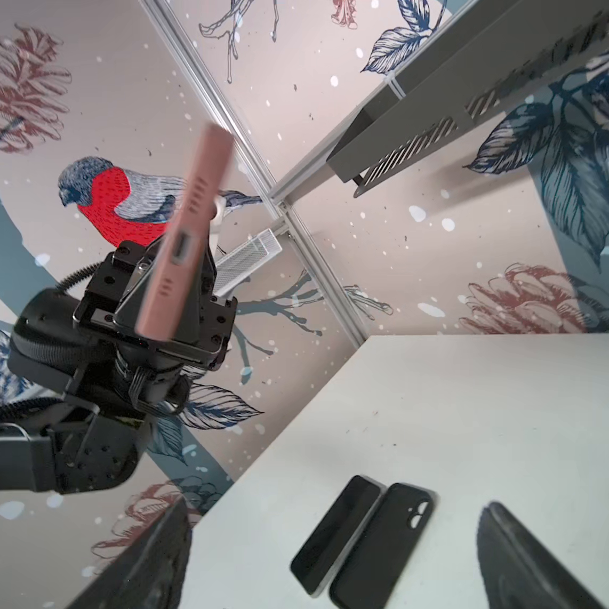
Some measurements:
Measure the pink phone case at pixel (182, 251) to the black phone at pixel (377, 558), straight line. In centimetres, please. 42.7 cm
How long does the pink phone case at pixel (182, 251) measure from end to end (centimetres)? 6.9 cm
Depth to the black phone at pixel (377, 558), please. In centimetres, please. 41.9 cm
